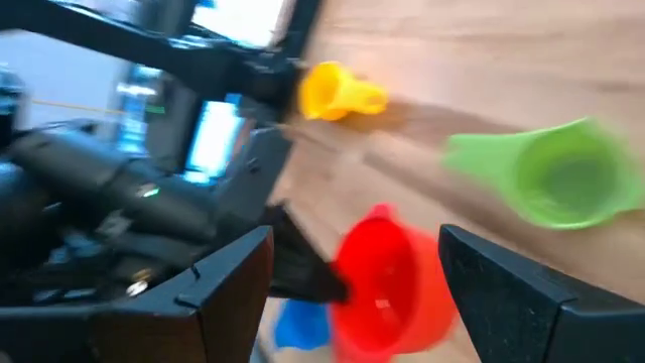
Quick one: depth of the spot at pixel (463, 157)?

26.9 centimeters

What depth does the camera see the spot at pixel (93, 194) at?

17.3 centimeters

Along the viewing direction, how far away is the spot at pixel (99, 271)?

16.9 centimeters

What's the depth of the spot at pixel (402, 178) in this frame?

34.6 centimeters

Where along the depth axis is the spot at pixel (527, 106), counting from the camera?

26.1 centimeters

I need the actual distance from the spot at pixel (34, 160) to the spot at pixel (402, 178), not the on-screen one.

29.2 centimeters

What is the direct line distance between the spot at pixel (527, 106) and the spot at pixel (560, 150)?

5.3 centimeters

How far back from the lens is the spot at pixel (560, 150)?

22.5 centimeters

